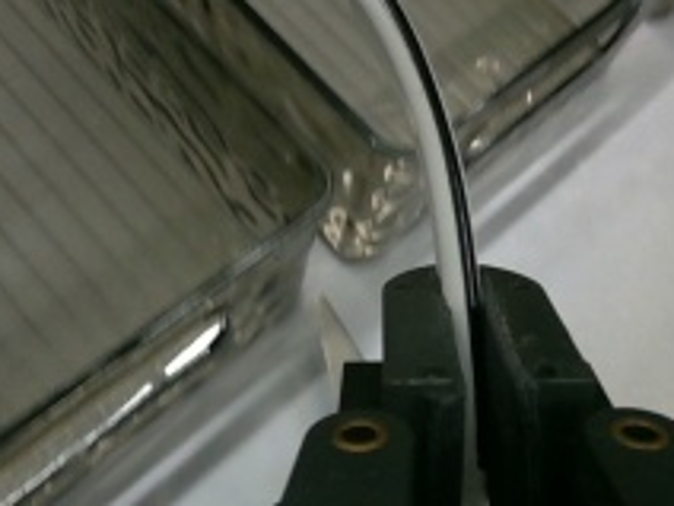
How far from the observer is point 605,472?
0.200ft

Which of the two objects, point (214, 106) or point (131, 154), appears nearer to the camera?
point (214, 106)

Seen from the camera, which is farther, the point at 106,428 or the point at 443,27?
the point at 443,27

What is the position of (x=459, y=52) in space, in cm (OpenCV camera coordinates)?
(4.9, -8.0, 27.4)

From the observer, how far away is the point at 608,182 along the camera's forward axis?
10.29 inches

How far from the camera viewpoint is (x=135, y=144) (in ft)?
0.795

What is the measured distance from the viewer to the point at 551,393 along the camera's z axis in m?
0.072

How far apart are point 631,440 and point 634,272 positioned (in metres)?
0.199

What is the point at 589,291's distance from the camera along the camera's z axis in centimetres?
24.3

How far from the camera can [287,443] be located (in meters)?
0.212

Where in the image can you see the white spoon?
(446,195)

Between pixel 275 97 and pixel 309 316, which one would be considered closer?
pixel 275 97

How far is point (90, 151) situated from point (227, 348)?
8.8 cm

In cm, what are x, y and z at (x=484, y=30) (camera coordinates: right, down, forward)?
(6.1, -9.1, 28.0)

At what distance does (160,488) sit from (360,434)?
15.1cm

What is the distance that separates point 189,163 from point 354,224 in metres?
0.068

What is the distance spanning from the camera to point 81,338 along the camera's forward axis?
215mm

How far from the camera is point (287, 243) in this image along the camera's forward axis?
160 mm
